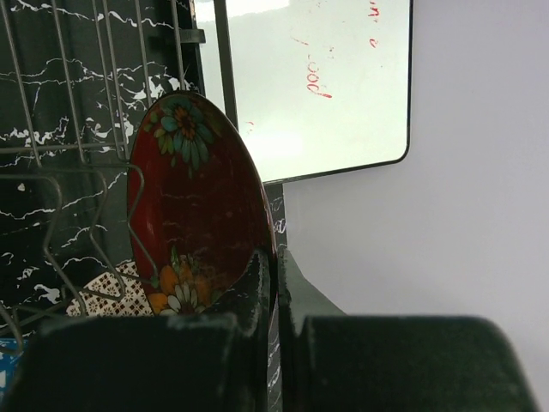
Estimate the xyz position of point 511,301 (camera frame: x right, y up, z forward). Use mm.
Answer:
(347, -137, 493)

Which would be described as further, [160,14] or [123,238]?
[160,14]

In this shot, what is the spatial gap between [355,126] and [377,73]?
0.08m

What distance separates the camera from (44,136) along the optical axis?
240 mm

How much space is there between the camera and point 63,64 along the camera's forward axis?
0.25 metres

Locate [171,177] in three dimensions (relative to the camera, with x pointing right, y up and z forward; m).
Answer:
(-0.065, 0.020, 0.203)

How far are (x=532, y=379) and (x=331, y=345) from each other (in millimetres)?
661

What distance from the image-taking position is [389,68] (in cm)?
45.0

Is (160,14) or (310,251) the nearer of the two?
(160,14)

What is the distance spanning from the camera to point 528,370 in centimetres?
50.8

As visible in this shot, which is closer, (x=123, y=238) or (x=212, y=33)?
(x=123, y=238)

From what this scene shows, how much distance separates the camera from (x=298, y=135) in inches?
16.47

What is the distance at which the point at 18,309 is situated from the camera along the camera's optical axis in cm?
23.0

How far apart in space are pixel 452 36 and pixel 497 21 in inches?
1.95

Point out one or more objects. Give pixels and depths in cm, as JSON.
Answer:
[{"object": "red patterned bowl", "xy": [193, 206], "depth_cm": 19.6}, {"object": "beige netted-pattern bowl", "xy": [106, 292], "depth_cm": 28.2}]

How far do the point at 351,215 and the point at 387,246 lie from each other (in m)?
0.08

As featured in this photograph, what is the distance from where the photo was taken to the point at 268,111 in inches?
15.54

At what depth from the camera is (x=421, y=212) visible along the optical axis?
20.37 inches
